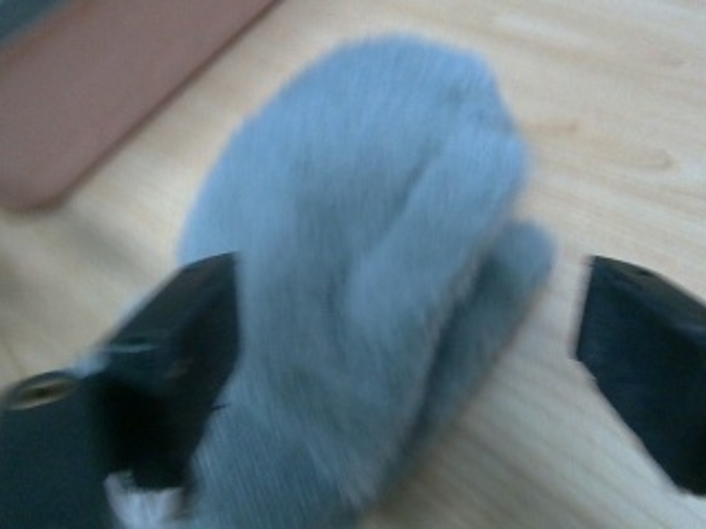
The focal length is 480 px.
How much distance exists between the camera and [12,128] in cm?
21.3

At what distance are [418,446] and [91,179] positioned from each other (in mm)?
214

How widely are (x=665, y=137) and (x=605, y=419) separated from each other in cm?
13.5

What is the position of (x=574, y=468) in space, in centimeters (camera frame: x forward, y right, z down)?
(15.4, 7.2, 6.6)

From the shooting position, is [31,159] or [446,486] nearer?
[446,486]

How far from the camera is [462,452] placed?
161mm

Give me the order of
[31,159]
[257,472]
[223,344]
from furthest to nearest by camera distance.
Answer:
1. [31,159]
2. [257,472]
3. [223,344]

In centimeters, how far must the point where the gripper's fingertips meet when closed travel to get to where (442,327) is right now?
5.8

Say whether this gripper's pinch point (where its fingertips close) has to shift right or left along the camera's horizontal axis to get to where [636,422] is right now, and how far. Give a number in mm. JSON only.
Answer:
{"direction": "right", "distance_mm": 36}

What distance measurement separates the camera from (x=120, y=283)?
8.61 inches

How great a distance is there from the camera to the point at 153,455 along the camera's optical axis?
6.8 cm

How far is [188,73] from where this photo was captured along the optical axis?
0.279 meters

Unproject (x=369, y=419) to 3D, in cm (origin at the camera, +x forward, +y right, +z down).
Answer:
(14.7, 0.5, 4.8)

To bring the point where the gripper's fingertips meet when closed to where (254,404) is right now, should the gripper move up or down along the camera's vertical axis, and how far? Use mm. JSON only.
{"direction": "down", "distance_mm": 36}

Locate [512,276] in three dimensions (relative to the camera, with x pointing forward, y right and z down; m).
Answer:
(0.174, 0.058, 0.004)

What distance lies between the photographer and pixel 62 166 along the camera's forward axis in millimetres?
242

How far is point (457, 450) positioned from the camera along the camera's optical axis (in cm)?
16.2

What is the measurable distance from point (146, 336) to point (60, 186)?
221 millimetres

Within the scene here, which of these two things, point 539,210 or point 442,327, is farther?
point 539,210

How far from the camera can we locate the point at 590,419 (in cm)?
16.0

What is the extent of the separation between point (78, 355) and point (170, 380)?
16.4cm

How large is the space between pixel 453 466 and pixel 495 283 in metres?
0.065

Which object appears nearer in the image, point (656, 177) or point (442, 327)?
point (442, 327)

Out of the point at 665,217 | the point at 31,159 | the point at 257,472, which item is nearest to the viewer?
the point at 257,472

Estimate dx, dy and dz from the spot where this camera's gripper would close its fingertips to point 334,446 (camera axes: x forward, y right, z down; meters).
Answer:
(0.032, -0.016, 0.048)

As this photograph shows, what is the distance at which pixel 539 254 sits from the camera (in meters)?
0.176

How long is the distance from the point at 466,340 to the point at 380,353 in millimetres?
36
